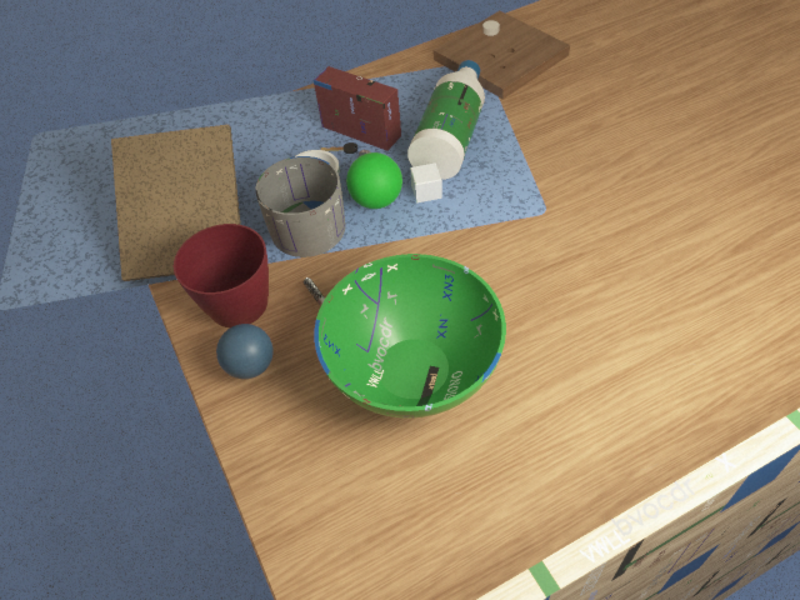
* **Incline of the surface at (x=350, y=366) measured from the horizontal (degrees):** 48
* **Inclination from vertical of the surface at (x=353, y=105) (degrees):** 0
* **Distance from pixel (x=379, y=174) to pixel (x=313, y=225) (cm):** 10
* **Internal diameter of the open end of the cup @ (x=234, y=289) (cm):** 9
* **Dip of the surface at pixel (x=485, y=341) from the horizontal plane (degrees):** 56
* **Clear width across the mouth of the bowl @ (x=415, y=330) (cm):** 17
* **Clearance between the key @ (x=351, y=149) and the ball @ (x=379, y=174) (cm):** 7
